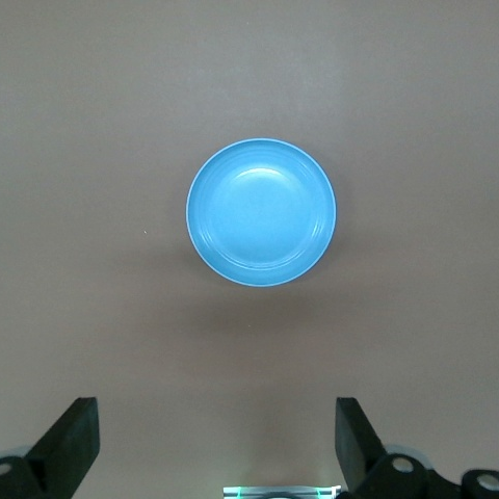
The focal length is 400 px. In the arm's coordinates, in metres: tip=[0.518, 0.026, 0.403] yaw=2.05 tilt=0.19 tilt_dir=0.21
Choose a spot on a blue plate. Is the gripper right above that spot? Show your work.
Blue plate: at (261, 213)
Spot straight below the gripper: (250, 221)
Error right in the picture ~ 0.014 m
Error up in the picture ~ 0.011 m
Picture right, in the arm's axes = (cos(yaw), sin(yaw)) = (cos(2.05), sin(2.05)) = (-0.461, 0.887)
Picture up, in the arm's axes = (-sin(yaw), cos(yaw)) = (-0.887, -0.461)
Move = error right * picture right + error up * picture up = 0.014 * (-0.461, 0.887) + 0.011 * (-0.887, -0.461) = (-0.016, 0.007) m
Goal = tip + move = (0.518, 0.026) + (-0.016, 0.007) = (0.502, 0.033) m
Length of the move = sqrt((-0.016)**2 + 0.007**2) = 0.017 m
Lined up (within 0.02 m)? 0.017 < 0.02, so yes
